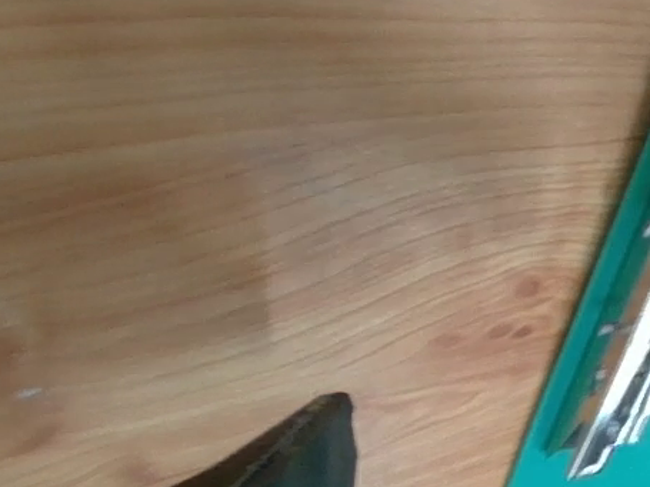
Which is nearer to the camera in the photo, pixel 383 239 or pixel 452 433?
pixel 383 239

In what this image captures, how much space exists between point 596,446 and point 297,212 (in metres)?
0.098

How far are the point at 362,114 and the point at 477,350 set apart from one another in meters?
0.059

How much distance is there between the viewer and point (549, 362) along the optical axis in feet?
0.625

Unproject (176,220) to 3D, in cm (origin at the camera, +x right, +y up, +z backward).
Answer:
(-2.1, 0.3, -14.6)

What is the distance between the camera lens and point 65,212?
141 millimetres

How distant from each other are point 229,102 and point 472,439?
0.095 meters

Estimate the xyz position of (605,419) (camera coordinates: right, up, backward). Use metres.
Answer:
(0.062, -0.039, -0.199)

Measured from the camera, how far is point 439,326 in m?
0.175

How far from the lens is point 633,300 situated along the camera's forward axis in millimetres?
184

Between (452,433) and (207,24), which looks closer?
(207,24)

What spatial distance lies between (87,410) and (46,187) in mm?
41

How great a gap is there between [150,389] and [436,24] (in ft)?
0.246

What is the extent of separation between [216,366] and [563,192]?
0.068 metres

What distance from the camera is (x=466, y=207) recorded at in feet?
0.529

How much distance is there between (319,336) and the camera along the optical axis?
0.547ft

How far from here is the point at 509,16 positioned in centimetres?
14.3

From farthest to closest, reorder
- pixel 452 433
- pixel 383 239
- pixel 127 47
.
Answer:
pixel 452 433, pixel 383 239, pixel 127 47

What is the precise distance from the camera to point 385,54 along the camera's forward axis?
0.463ft

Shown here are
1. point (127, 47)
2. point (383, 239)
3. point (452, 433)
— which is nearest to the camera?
point (127, 47)

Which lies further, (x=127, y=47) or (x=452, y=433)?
(x=452, y=433)

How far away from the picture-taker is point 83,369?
156mm

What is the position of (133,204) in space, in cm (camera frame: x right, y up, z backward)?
(-2.6, 0.5, -14.3)
